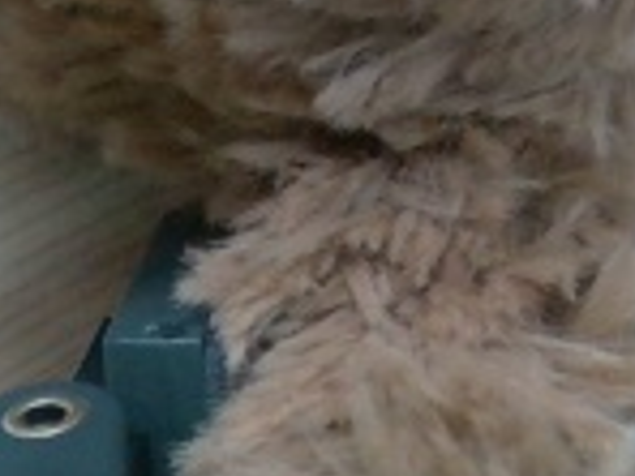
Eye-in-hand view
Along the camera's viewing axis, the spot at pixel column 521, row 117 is 3 in out.
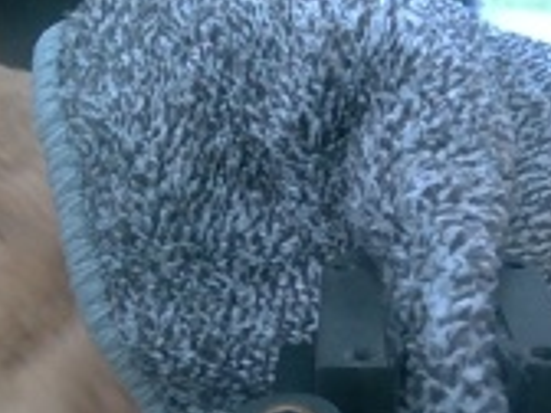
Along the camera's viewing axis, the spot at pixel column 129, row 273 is 4 in out.
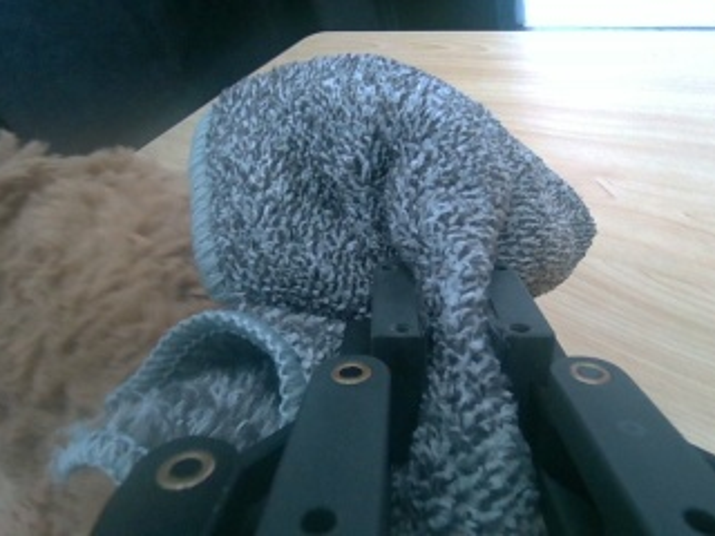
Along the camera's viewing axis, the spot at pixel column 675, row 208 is 10 in out.
